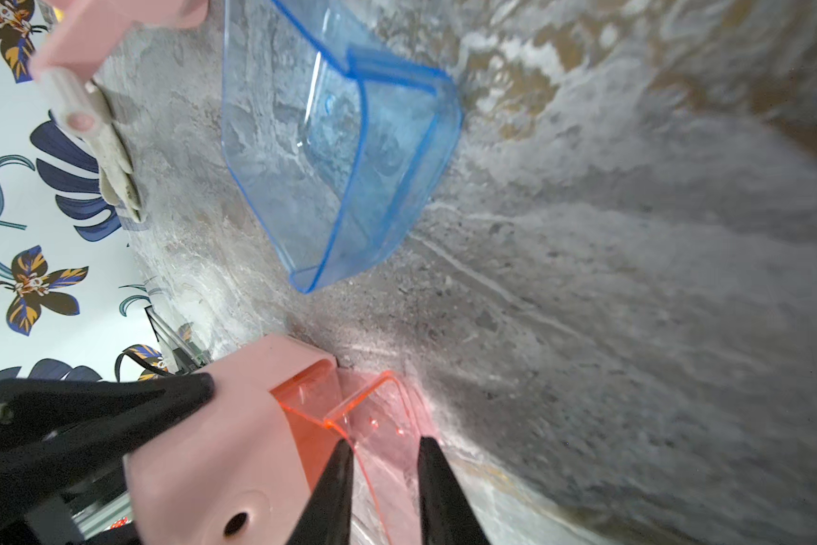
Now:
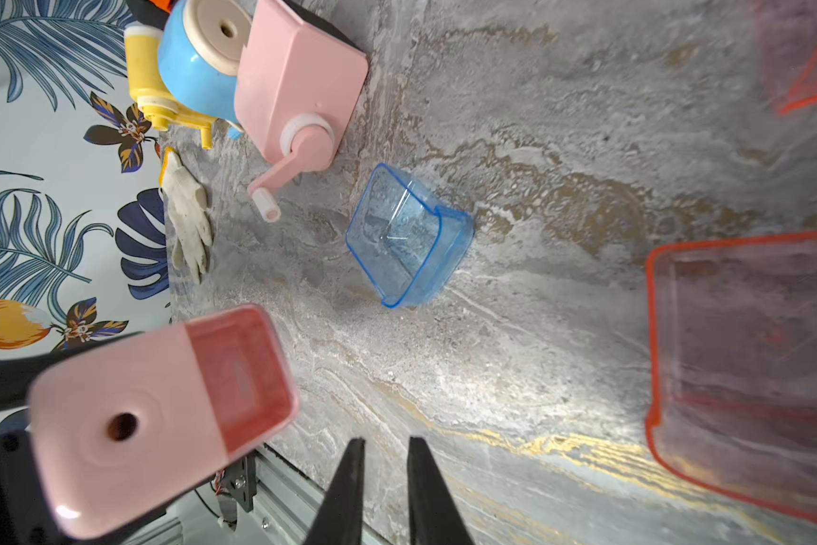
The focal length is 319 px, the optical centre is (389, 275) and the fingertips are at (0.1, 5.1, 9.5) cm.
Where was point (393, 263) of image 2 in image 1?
[326, 192]
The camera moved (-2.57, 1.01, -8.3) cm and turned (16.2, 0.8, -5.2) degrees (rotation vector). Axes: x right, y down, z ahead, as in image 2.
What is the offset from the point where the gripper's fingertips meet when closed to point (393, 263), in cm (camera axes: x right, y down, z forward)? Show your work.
Same point in image 1: (326, 192)
Lens distortion: small
With the camera's turn undone = (326, 192) rotated by (-16.2, -0.8, 5.2) degrees = (327, 278)
Disparity in x = 327 − 393 = -66 px
Pixels from centre = 327 − 389 = -62 px
Depth = (focal length × move right − pixels from centre × move ahead) / disparity = (319 × (-2.57) − (-62) × (-8.3)) / (-66) = (-819.83 − 514.6) / (-66) = -1334.43 / (-66) = 20.2 cm
Right of the camera = (x − centre x) × depth / focal length = (393 − 389) × 20.2 / 319 = 0.3 cm
Down from the camera = (y − centre y) × depth / focal length = (263 − 275) × 20.2 / 319 = -0.8 cm
Offset = (right, down, depth) − fingertips = (0.3, -0.8, 20.2) − (0.1, 5.1, 9.5) = (0.2, -5.9, 10.7) cm
If I closed now, would that point be between the fingertips? no
